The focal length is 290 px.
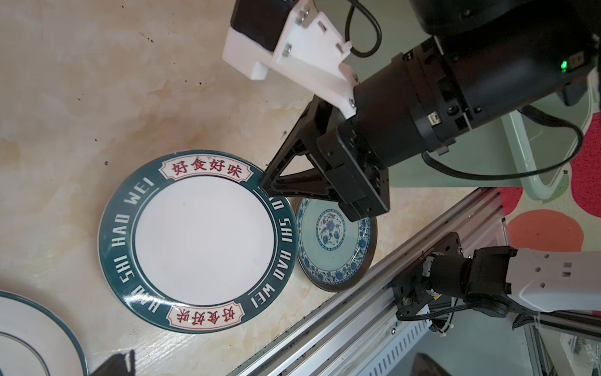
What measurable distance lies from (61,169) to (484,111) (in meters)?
0.318

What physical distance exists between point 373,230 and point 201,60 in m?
0.313

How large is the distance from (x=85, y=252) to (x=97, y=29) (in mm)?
196

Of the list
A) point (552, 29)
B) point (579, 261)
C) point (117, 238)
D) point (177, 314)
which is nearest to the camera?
point (552, 29)

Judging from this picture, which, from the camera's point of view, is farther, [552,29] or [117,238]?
[117,238]

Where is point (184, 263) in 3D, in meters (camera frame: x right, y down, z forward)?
(-0.115, 0.069, 0.269)

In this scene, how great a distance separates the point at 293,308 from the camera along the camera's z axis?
0.364 m

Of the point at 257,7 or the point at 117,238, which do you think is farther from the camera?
the point at 117,238

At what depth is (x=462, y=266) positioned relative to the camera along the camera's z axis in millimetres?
478

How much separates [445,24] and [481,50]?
0.025 meters

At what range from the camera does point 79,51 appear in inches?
9.87

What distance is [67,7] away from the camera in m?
0.248

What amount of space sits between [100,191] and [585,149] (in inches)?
30.91

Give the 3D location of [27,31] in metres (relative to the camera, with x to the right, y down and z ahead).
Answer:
(-0.234, -0.126, 0.230)

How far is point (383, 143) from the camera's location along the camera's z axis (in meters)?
0.193

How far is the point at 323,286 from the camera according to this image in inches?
14.79

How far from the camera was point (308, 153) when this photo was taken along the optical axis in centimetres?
21.2

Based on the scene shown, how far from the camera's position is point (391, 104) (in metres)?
0.184

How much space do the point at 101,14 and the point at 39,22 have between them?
0.051m

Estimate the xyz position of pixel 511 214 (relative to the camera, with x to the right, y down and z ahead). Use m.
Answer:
(0.477, 0.060, 0.715)

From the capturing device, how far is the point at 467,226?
626mm

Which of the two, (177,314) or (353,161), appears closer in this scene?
(353,161)

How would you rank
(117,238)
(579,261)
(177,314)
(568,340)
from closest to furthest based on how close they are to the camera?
1. (117,238)
2. (177,314)
3. (579,261)
4. (568,340)
